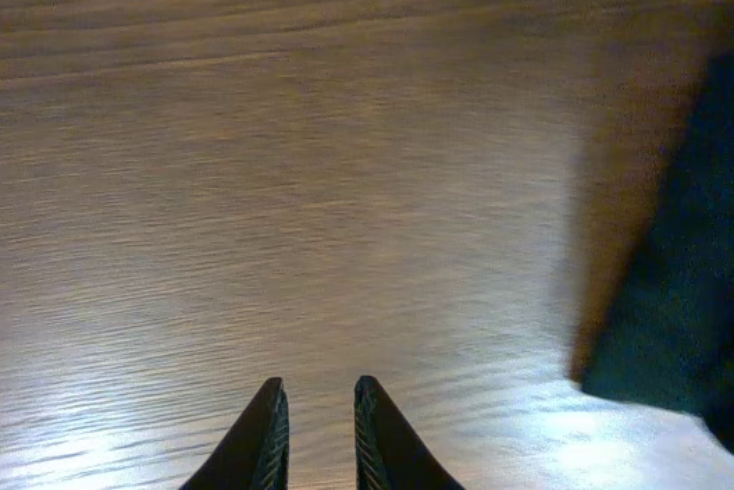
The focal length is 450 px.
Seen from the wrist camera, the garment at pixel (680, 357) is offset from the fingertips by 0.151 m right.
The forward offset of the garment at pixel (680, 357) from the gripper's fingertips along the approach axis is 0.078 m.
